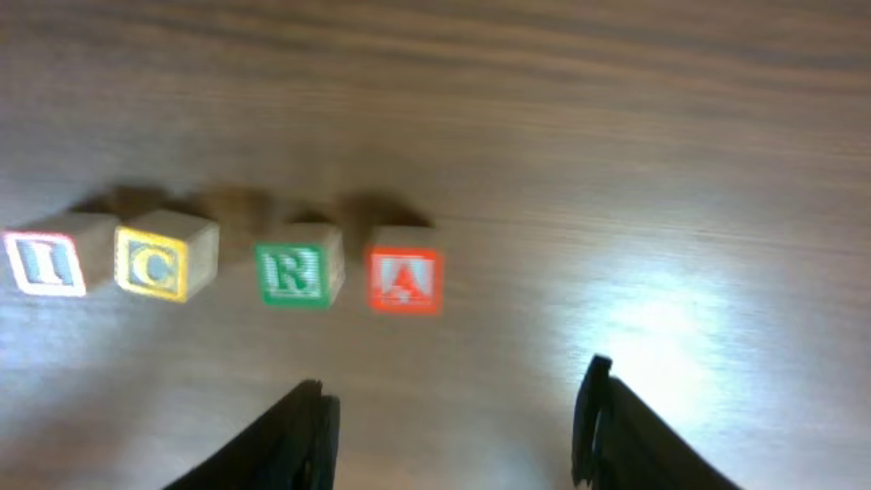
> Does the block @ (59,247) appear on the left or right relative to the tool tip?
left
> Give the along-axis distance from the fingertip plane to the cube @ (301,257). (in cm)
9.9
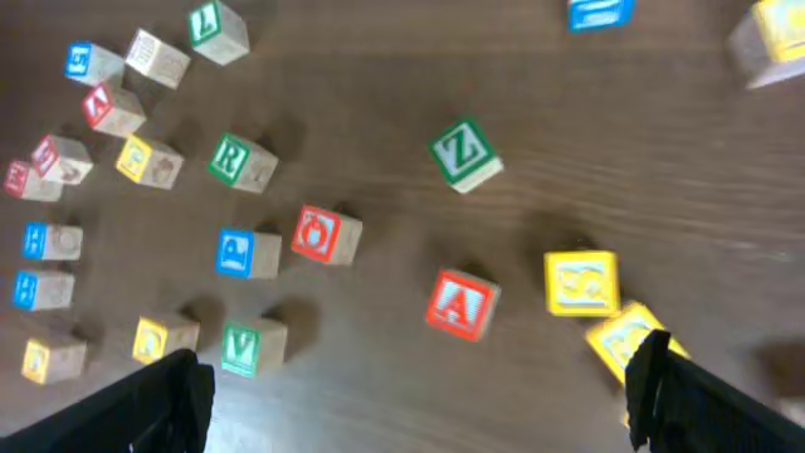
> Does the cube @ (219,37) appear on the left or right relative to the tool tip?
left
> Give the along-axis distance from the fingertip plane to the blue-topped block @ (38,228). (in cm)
24.7
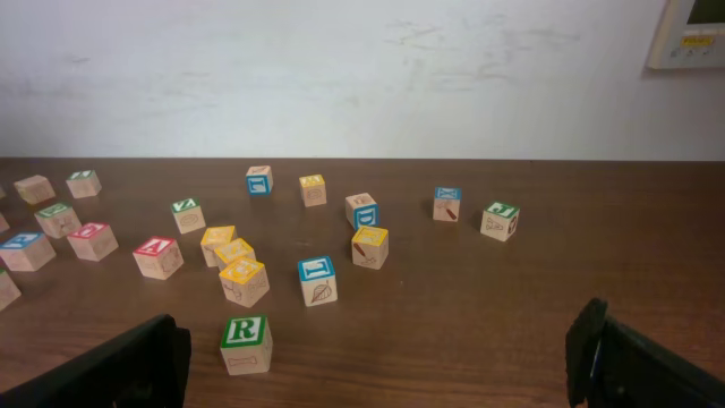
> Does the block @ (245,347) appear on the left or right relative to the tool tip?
left
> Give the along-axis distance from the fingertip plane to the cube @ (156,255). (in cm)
23.8
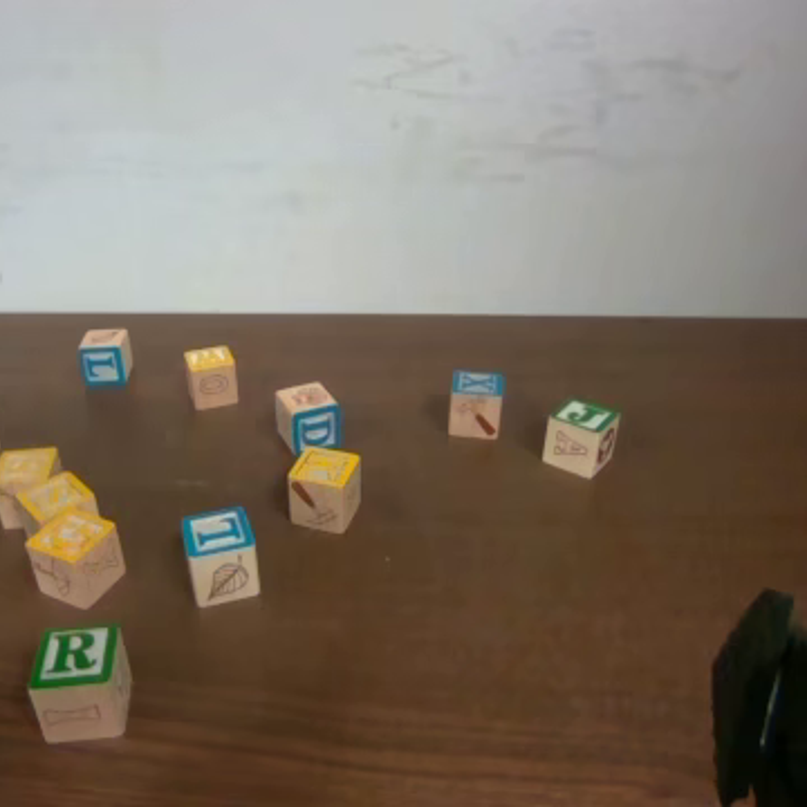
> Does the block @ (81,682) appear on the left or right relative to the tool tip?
left
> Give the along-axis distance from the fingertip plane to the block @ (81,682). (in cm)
12.8
